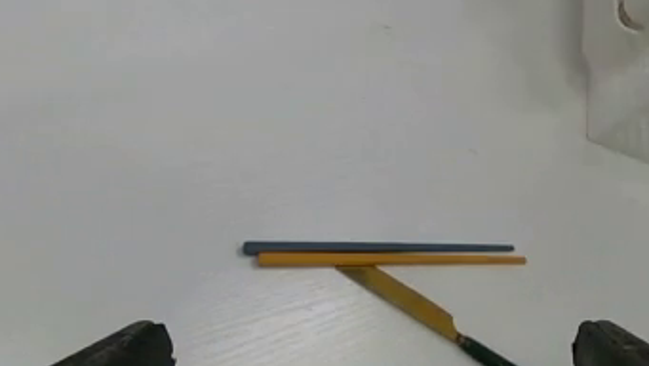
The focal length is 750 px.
Prompt: How far is the black-handled gold knife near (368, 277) from my fingertips?
Response: ~12.3 inches

